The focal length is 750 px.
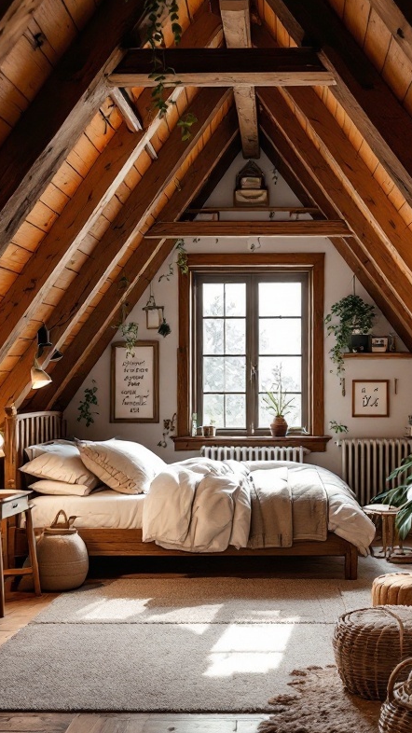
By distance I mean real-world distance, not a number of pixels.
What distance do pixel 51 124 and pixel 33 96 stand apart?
14 centimetres

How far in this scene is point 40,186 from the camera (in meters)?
3.41

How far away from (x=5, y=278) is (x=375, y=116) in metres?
2.26

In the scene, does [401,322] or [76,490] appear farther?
[401,322]

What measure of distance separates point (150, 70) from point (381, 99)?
99cm

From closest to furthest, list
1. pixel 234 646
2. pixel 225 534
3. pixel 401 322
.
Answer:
1. pixel 234 646
2. pixel 225 534
3. pixel 401 322

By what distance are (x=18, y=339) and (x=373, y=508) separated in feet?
9.59

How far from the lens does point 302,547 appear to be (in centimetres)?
499

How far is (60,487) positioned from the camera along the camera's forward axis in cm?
537

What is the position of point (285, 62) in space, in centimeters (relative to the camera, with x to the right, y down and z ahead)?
(35, -133, 335)

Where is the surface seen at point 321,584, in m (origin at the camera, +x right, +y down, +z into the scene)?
(0.76, 1.44, 4.93)

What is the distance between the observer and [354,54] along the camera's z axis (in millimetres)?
3167

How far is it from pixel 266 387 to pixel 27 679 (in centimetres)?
426

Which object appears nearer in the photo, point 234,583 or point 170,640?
point 170,640

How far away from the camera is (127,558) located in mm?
5876

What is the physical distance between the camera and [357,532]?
16.0 ft

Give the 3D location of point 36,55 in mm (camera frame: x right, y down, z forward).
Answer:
(-653, -1200, 2968)

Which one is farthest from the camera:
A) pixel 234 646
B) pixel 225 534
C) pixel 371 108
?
pixel 225 534

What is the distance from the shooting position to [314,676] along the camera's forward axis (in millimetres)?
3309

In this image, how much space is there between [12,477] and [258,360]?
9.15 feet

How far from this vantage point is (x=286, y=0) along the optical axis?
3.23 meters

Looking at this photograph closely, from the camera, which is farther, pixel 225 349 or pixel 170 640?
pixel 225 349

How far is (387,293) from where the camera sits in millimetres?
6196
